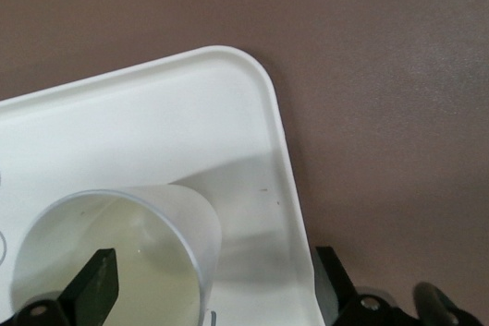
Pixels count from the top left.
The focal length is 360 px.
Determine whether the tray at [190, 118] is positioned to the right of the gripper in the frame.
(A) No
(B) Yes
(A)

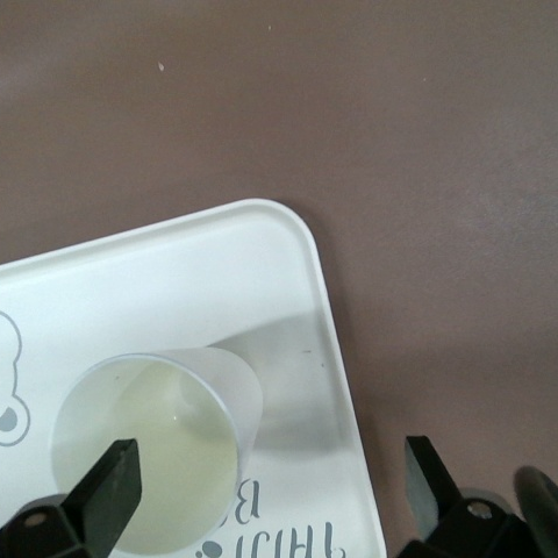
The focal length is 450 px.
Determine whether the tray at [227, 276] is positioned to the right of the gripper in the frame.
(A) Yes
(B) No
(B)

